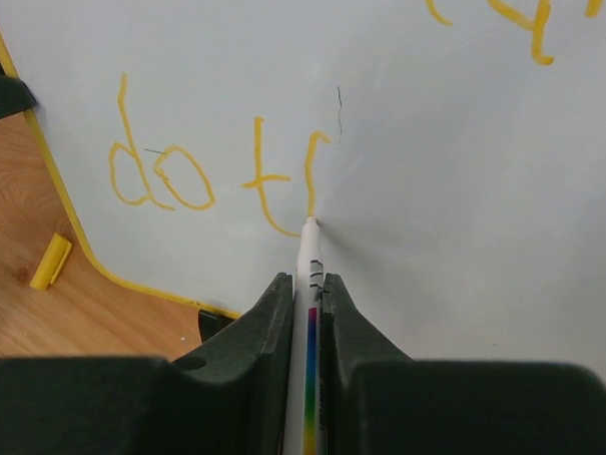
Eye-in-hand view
measured depth of the white marker at pixel 312,293 (cm) ... 13.7
pixel 286,281 depth estimate (cm) ... 13.6
camera-to-pixel 178,135 distance (cm) ... 19.5
